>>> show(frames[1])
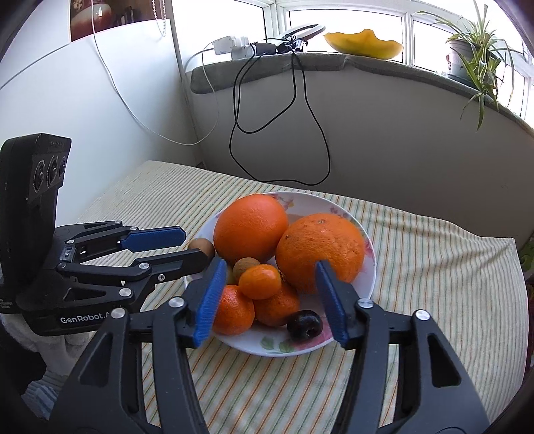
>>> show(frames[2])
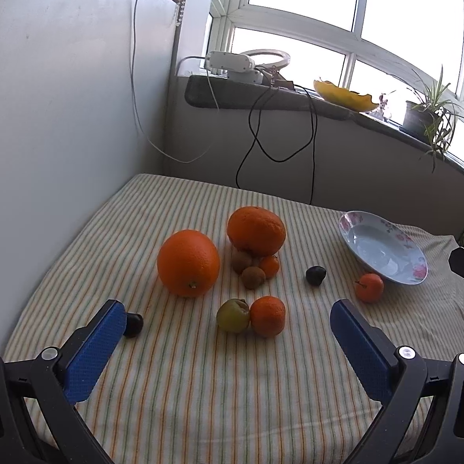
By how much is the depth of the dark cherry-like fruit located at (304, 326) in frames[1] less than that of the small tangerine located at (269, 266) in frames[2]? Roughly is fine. 7 inches
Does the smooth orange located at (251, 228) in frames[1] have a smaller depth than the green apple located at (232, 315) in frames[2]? yes
